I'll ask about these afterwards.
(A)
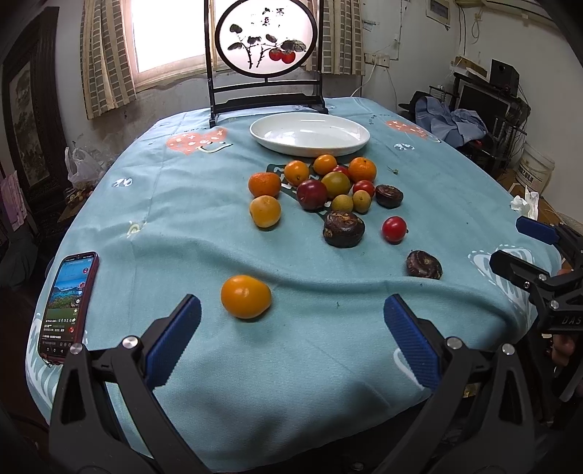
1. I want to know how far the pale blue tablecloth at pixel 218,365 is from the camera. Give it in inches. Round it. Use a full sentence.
From the viewpoint of this photo, the pale blue tablecloth at pixel 218,365 is 6 in away.
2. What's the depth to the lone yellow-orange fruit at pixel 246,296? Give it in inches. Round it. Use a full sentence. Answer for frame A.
The lone yellow-orange fruit at pixel 246,296 appears at a camera distance of 7 in.
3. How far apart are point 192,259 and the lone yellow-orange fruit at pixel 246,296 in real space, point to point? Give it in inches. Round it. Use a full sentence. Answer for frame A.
distance from point 192,259 to the lone yellow-orange fruit at pixel 246,296 is roughly 4 in
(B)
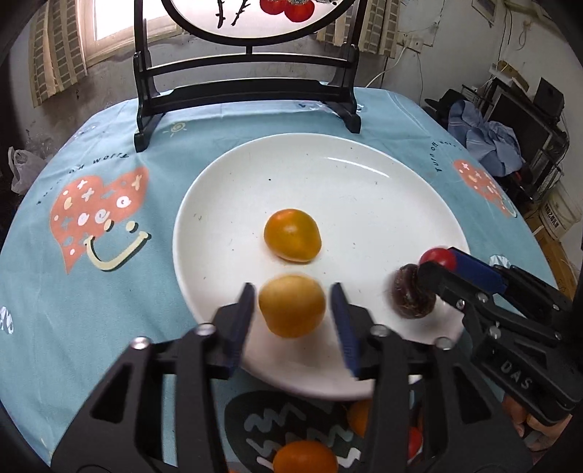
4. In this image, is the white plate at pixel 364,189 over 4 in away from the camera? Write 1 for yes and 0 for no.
1
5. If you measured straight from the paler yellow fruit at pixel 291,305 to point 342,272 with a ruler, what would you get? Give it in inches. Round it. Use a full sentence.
Going straight from the paler yellow fruit at pixel 291,305 to point 342,272 covers 3 in.
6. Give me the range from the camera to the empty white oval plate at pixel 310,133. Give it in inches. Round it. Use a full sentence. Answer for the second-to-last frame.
The z-distance from the camera to the empty white oval plate at pixel 310,133 is 19 in.
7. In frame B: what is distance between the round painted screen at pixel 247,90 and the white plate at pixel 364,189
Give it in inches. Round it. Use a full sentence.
The distance from the round painted screen at pixel 247,90 to the white plate at pixel 364,189 is 10 in.
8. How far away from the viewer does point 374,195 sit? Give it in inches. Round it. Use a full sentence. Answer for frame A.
From where the picture was taken, point 374,195 is about 12 in away.
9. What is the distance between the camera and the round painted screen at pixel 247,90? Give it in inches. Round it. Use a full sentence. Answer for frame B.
The estimated depth of the round painted screen at pixel 247,90 from the camera is 12 in.
